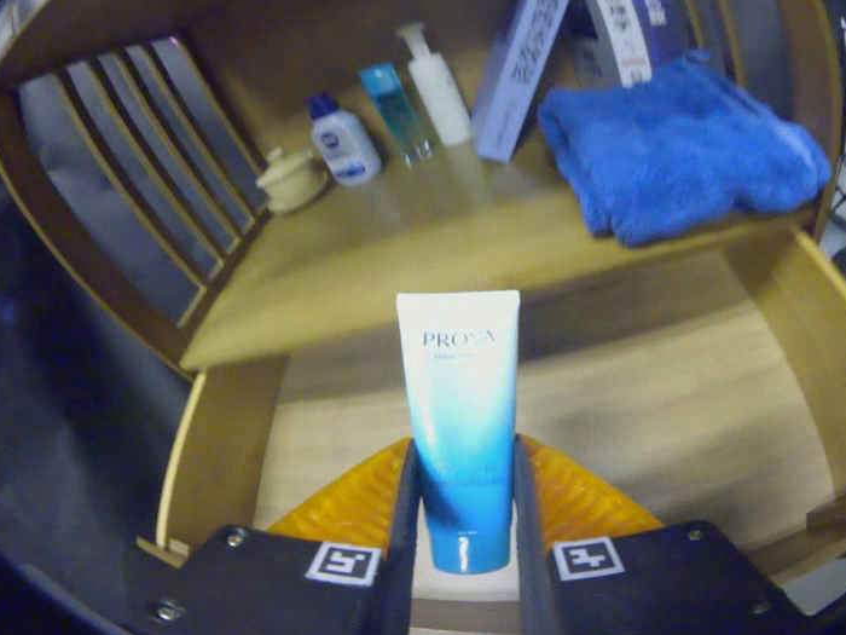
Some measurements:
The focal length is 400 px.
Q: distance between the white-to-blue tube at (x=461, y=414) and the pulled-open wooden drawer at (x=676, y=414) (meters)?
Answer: 0.239 meters.
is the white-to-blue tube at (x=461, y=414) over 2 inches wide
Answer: No.
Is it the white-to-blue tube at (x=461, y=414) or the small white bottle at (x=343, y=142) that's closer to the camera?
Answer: The white-to-blue tube.
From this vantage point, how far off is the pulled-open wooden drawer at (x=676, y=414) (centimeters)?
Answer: 27.5 centimeters.
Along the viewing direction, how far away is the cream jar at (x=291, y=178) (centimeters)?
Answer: 44.2 centimeters.
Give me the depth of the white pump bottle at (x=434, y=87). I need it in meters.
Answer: 0.406 meters.
